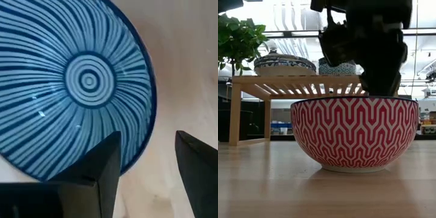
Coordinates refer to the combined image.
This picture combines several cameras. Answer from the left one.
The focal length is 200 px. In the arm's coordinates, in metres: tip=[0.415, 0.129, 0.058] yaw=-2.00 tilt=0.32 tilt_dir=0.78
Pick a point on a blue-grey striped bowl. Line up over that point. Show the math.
Blue-grey striped bowl: pixel (56, 85)
Where the gripper would land: (167, 113)
Gap right in the image: about -0.088 m
Gap up in the image: about 0.024 m
Image right, in the arm's axes = (cos(yaw), sin(yaw)) = (cos(-2.00), sin(-2.00)) = (-0.416, -0.909)
Image up, in the arm's axes = (-sin(yaw), cos(yaw)) = (0.909, -0.416)
Move = gap right * image right + gap up * image up = -0.088 * (-0.416, -0.909) + 0.024 * (0.909, -0.416) = (0.058, 0.070) m
New position = tip + move = (0.415, 0.129) + (0.058, 0.070) = (0.473, 0.199) m
Length of the move = sqrt(0.058^2 + 0.070^2) = 0.091 m
Lined up before the move (within 0.02 m)? 0.091 >= 0.02, so no
